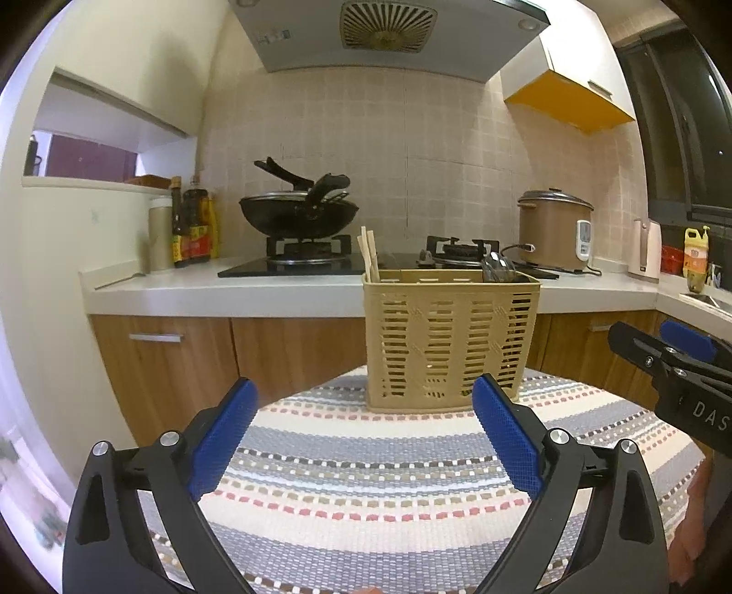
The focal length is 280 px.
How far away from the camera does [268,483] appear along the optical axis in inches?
7.65

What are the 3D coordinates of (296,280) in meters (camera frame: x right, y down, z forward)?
(-0.115, -0.037, 0.454)

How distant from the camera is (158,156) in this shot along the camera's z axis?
31.99 inches

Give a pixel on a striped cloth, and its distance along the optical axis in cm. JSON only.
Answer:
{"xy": [366, 480], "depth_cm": 20.3}

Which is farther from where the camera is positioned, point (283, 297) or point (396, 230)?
point (396, 230)

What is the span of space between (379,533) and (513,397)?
8.81 inches

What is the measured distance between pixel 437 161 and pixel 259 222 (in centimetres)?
69.0

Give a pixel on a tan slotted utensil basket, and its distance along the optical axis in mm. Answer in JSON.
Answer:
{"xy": [451, 341], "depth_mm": 266}

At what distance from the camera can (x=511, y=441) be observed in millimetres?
74

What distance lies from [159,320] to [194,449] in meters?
0.490

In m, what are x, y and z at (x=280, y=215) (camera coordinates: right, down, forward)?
(-0.189, -0.193, 0.580)

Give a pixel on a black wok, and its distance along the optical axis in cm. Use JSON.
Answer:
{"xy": [300, 215], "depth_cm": 57.5}

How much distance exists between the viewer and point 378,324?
26.7cm

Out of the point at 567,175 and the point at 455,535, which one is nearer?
the point at 455,535

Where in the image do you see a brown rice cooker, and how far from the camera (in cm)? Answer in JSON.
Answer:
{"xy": [554, 229], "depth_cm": 68.8}

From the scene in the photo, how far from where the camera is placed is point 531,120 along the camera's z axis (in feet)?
2.895

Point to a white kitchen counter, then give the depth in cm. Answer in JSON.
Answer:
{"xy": [229, 293], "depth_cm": 40.8}

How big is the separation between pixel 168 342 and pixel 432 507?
507 millimetres

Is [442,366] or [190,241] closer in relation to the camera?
[442,366]

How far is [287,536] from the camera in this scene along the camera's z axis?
145 millimetres

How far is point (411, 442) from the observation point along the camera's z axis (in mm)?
248

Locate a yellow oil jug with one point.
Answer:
[696, 256]

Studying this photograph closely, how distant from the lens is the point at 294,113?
849mm
